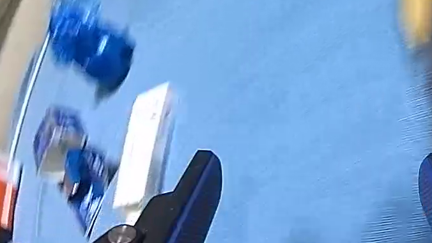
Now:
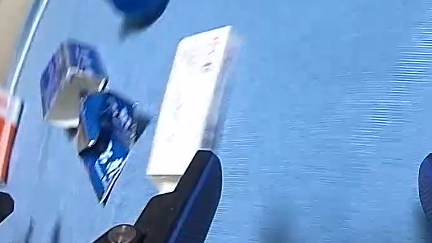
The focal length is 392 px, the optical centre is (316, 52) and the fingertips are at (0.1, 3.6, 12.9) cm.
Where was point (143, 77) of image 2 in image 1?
[113, 131]
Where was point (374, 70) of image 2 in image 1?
[274, 108]
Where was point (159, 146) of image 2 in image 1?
[121, 184]
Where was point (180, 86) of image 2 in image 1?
[134, 134]
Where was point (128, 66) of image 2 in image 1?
[103, 124]
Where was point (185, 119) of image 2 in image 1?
[137, 160]
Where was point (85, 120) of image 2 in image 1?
[69, 171]
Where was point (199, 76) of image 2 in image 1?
[147, 124]
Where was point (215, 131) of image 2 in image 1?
[161, 166]
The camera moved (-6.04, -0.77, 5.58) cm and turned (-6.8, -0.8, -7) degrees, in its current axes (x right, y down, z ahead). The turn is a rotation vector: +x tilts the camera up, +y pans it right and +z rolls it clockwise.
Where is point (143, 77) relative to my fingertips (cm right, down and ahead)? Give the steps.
Same point in image 1: (113, 131)
Lens distortion: too large to triangulate
Depth ≈ 30.9 cm
Right of the camera ≈ -14.6 cm
Down from the camera ≈ 2.0 cm
From the fingertips = (right, down, depth) - fingertips = (-14.6, 2.0, 30.9) - (0.1, 3.6, 12.9) = (-14.7, -1.6, 18.0) cm
Between the fingers? no
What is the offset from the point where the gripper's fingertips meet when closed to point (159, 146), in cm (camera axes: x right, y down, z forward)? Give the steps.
Same point in image 1: (121, 184)
Lens distortion: too large to triangulate
Depth ≈ 22.8 cm
Right of the camera ≈ -9.9 cm
Down from the camera ≈ 5.9 cm
From the fingertips = (right, down, depth) - fingertips = (-9.9, 5.9, 22.8) - (0.1, 3.6, 12.9) = (-10.0, 2.3, 9.9) cm
Between the fingers? no
